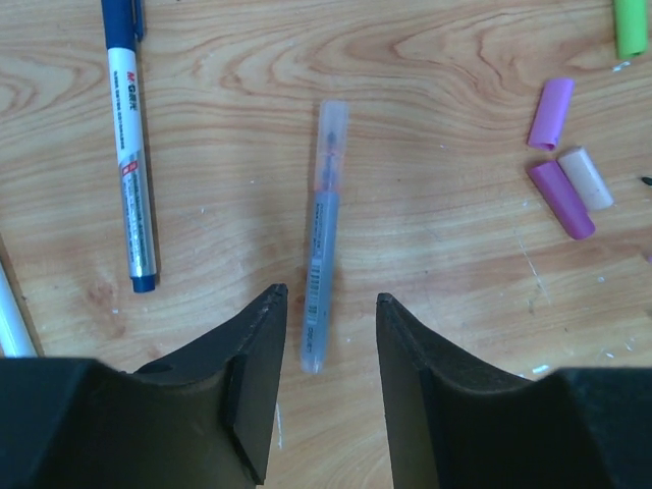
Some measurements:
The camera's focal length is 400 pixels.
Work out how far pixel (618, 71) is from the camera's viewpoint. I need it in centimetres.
It's 18.8 cm away.
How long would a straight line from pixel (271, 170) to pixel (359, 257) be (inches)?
I'd say 2.2 in.
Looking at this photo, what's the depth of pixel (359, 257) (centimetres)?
It's 18.5 cm away.
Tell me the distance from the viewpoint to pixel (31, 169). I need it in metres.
Maybe 0.168 m.
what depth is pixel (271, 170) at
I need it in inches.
Approximately 7.0 in.
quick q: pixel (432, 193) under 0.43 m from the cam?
Yes
